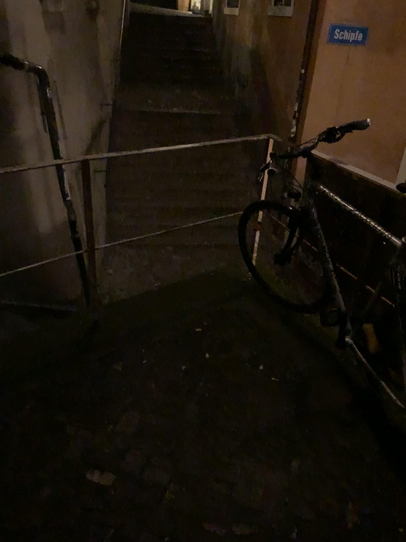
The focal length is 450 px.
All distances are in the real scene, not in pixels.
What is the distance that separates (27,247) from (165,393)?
224 cm

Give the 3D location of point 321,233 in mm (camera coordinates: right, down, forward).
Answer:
(605, -163, 2283)

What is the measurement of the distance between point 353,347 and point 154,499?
96cm

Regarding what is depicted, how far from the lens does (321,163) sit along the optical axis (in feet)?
7.32

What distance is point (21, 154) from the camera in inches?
132

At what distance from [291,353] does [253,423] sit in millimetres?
543

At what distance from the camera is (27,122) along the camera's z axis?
3.37 m

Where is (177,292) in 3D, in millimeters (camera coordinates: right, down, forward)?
(-152, 168, 2789)

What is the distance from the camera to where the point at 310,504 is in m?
1.57

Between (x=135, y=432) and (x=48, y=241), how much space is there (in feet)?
8.28

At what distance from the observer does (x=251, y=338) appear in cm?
240

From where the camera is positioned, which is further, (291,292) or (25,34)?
(25,34)

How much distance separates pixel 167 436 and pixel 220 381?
402 millimetres

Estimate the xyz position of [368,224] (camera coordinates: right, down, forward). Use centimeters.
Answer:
(63, -15, 170)

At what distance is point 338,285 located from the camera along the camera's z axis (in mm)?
2016

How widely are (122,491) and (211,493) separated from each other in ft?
1.02

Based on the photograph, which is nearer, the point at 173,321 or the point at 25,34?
the point at 173,321

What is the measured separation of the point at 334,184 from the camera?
2166 mm

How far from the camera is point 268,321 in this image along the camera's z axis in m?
2.56

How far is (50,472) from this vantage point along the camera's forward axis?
5.28 ft
